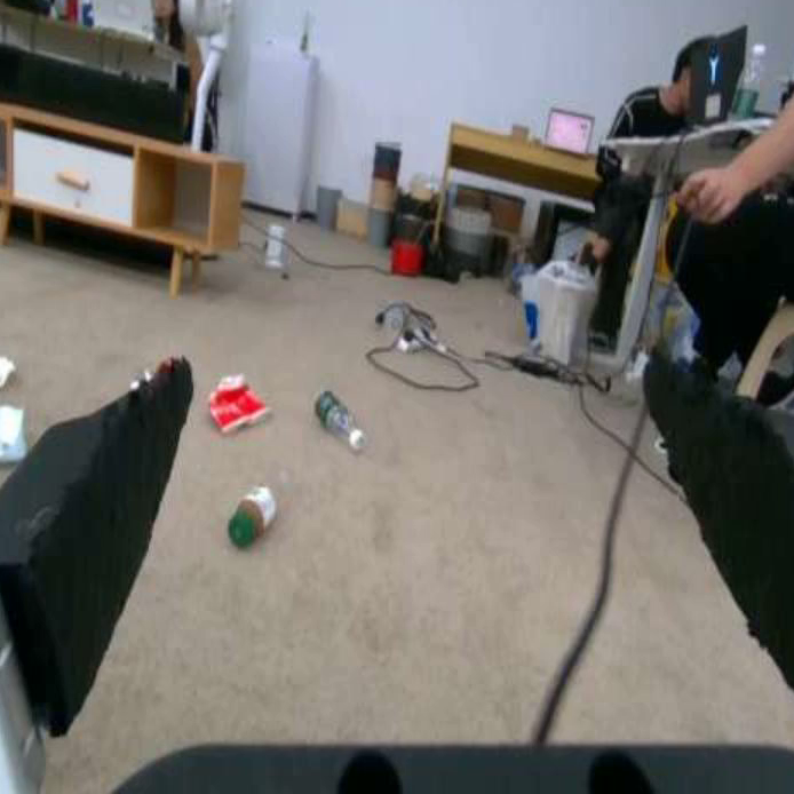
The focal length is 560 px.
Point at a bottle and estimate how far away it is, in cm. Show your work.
Position in the image: (331, 412)
Endpoints: (318, 399), (364, 445)
Size in pixels = √((364 − 318)² + (445 − 399)²) = 65 px
Physical size ≈ 14.5 cm
Distance from the camera = focal length × physical size / size in pixels = 560 × 14.5 / 65 = 124.9 cm
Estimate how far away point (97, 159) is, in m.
1.989
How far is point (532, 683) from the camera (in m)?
0.778
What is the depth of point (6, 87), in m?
2.272
